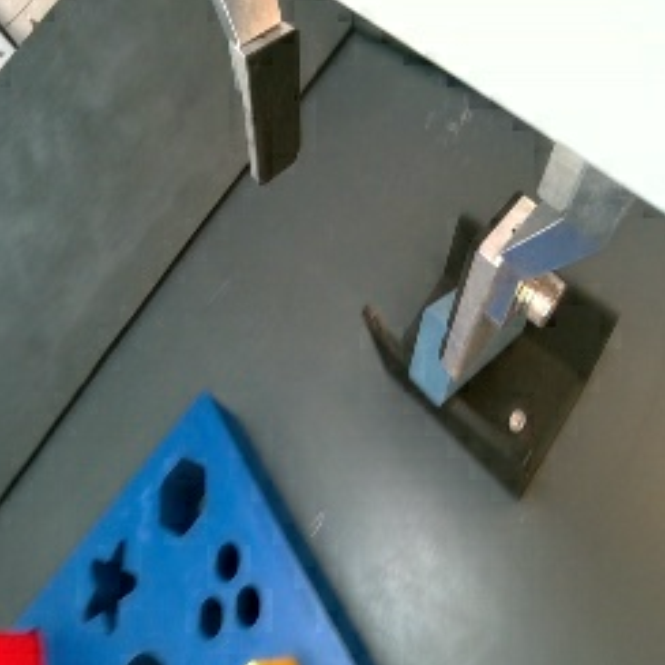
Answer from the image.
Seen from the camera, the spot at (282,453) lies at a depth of 35 cm.
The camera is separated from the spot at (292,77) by 16 cm.
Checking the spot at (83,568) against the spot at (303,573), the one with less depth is the spot at (303,573).
